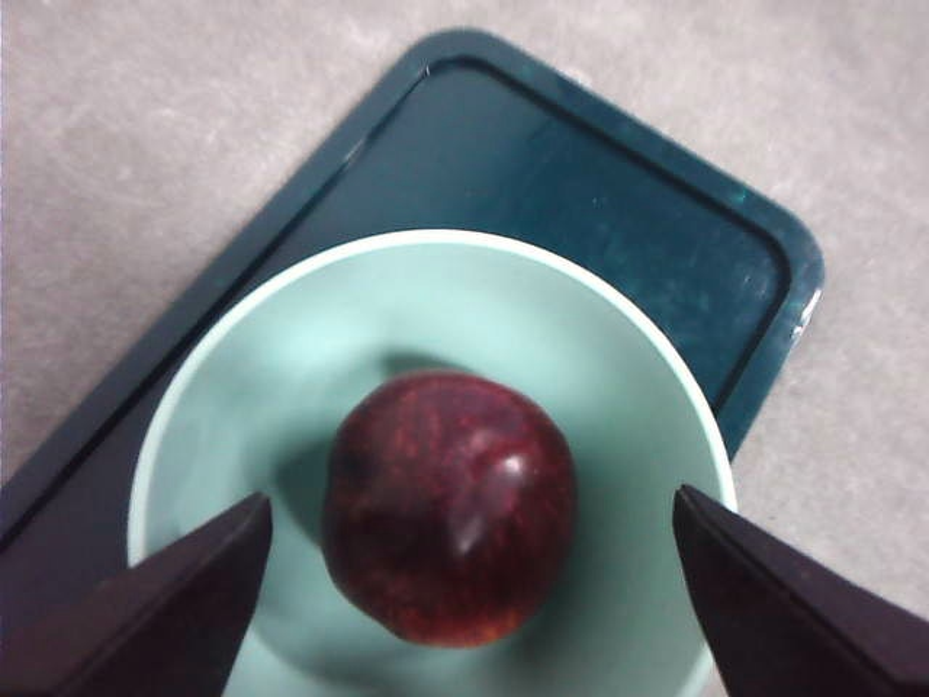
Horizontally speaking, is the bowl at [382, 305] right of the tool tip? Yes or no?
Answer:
No
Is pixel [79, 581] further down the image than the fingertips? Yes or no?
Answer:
Yes.
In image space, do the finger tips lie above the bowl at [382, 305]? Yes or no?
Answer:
No.
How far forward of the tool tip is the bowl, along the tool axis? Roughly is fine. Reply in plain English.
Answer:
0.06 m ahead.
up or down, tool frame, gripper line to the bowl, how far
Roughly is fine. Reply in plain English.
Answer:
Looks like 0.02 m up.
